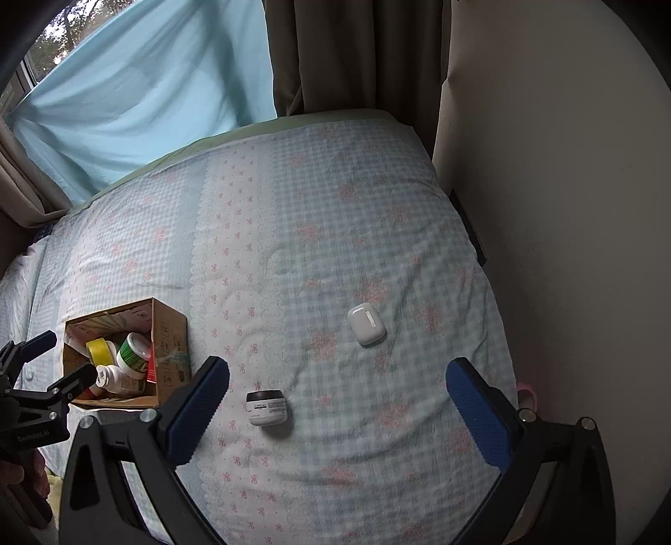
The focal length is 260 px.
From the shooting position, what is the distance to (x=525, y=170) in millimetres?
366

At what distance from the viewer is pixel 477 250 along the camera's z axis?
62.5cm

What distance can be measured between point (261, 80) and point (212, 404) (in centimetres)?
97.2

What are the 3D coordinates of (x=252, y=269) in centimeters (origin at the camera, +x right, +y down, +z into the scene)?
(-14.7, -3.1, 43.5)

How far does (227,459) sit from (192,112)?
41.69 inches

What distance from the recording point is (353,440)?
1.022ft

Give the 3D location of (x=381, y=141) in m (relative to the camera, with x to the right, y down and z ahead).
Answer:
(0.107, -0.347, 0.540)

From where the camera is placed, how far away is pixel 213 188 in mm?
524

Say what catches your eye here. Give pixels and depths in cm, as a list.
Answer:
- bedspread [336,235]: 44.3 cm
- jar [266,408]: 30.5 cm

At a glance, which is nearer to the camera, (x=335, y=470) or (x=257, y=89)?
(x=335, y=470)

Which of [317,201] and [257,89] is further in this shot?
[257,89]

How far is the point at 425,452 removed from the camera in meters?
0.294

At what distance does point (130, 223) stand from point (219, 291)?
409 millimetres

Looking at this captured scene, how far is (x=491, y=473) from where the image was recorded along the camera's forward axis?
0.868ft

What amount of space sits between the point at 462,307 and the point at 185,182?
2.253 feet

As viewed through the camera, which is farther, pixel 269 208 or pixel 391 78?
pixel 391 78

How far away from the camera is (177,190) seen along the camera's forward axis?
1.768 ft

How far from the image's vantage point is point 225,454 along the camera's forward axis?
314mm
